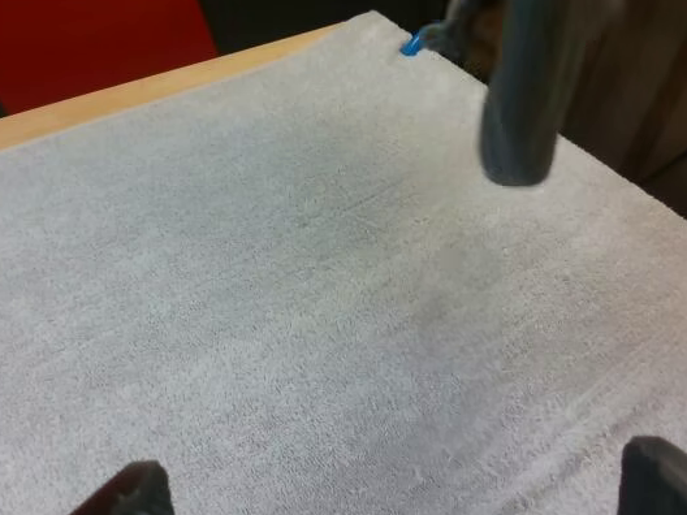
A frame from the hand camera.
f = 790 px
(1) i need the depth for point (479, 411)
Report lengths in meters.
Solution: ~0.424 m.
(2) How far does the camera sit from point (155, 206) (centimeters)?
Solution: ~53.4 cm.
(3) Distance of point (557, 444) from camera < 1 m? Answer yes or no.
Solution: Yes.
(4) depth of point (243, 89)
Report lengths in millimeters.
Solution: ~656 mm.
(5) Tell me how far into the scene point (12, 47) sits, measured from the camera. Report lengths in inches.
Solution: ~33.5 in.
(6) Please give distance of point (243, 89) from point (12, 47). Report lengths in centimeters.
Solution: ~34.0 cm.
